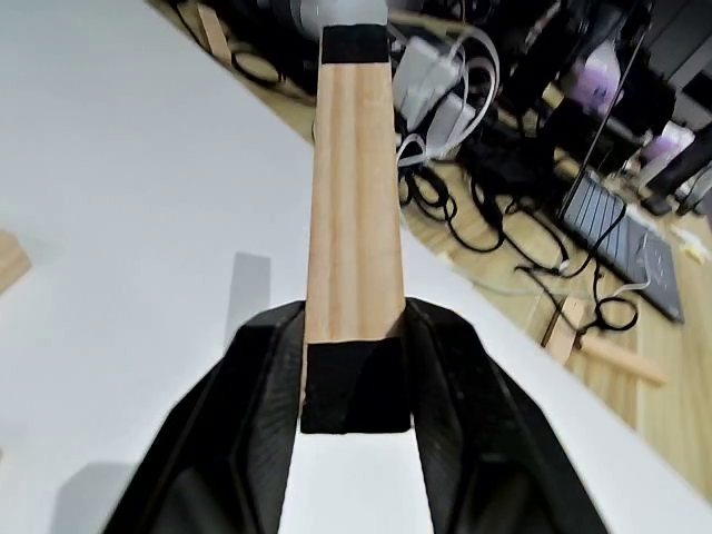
distance camera the spot at pixel (672, 307)
0.532 m.

In this picture, how far from the camera is the spot at pixel (295, 307)?
0.091 m.

how far is it the spot at pixel (295, 307) to the spot at pixel (317, 391)
0.023 m.

Check if the spot at pixel (18, 284) is closer to camera than the spot at pixel (317, 391). True or false?
False.

Need to know the nearer one: the spot at pixel (7, 411) or the spot at pixel (580, 378).
The spot at pixel (7, 411).

So how far away from us is the spot at pixel (359, 374) in this picture?
0.090 m.

